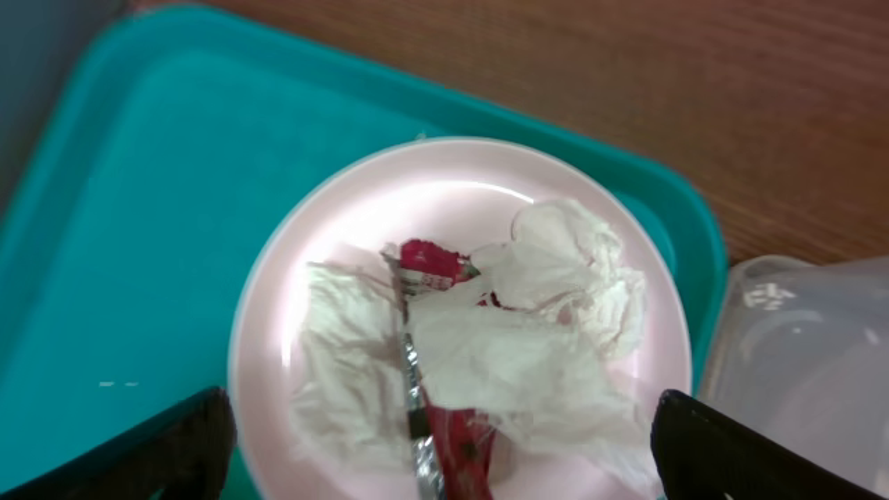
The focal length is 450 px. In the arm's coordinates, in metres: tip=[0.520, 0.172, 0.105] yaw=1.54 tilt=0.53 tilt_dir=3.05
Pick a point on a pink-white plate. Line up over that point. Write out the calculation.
Pink-white plate: at (442, 189)
Going straight down, the gripper lands at: (434, 368)
Gap right in the image ≈ 0.003 m
Gap up in the image ≈ 0.069 m
Image right, in the arm's axes = (cos(yaw), sin(yaw)) = (cos(1.54), sin(1.54)) = (0.031, 1.000)
Image up, in the arm's axes = (-sin(yaw), cos(yaw)) = (-1.000, 0.031)
Move = gap right × image right + gap up × image up = 0.003 × (0.031, 1.000) + 0.069 × (-1.000, 0.031) = (-0.069, 0.005) m
Target = tip + move = (0.520, 0.172) + (-0.069, 0.005) = (0.451, 0.177) m
Length of the move = √((-0.069)² + 0.005²) = 0.069 m
Already lined up (within 0.02 m)? 0.069 ≥ 0.02, so no
